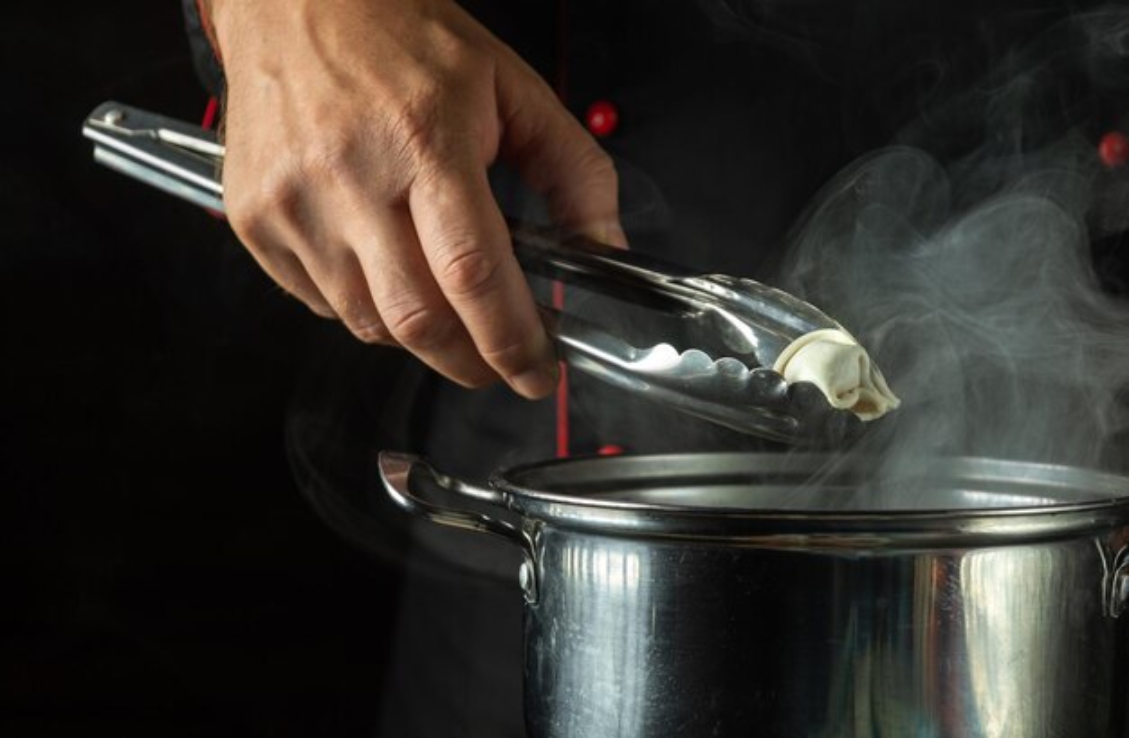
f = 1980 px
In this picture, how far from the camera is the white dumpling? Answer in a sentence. Looking through the camera, the white dumpling is about 22.7 inches away.
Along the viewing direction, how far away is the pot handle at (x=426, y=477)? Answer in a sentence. In camera coordinates, the pot handle at (x=426, y=477) has a depth of 24.3 inches.
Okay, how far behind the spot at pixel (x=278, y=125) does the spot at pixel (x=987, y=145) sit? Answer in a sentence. The spot at pixel (x=987, y=145) sits deeper in the scene than the spot at pixel (x=278, y=125), by 5.0 inches.
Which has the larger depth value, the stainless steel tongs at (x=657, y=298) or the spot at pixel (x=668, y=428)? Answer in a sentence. Of the pair the stainless steel tongs at (x=657, y=298) and the spot at pixel (x=668, y=428), the one farther out is the spot at pixel (x=668, y=428).
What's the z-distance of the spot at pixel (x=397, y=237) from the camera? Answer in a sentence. Looking through the camera, the spot at pixel (x=397, y=237) is about 24.7 inches away.
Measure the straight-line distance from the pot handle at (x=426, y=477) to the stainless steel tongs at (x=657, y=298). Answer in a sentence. From the pot handle at (x=426, y=477) to the stainless steel tongs at (x=657, y=298) it is 3.8 inches.
